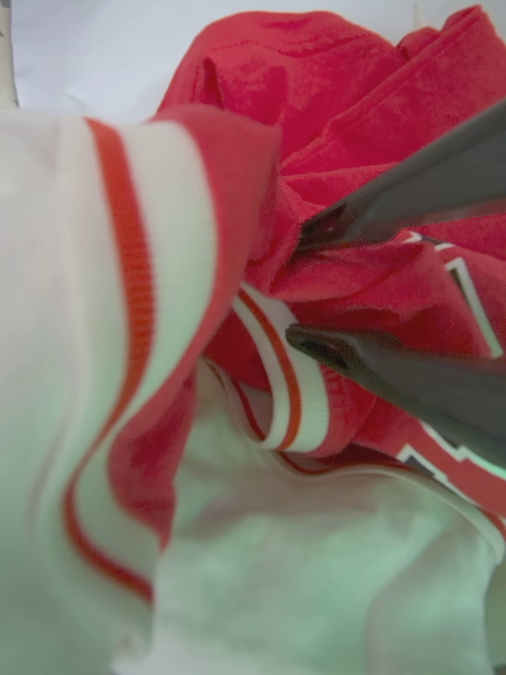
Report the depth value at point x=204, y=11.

roughly 145 millimetres

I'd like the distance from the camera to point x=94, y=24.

roughly 140 millimetres

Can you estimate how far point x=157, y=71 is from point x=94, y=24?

roughly 33 millimetres

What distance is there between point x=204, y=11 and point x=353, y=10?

roughly 72 millimetres

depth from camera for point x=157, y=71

roughly 151 millimetres

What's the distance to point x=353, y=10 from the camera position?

roughly 137 millimetres

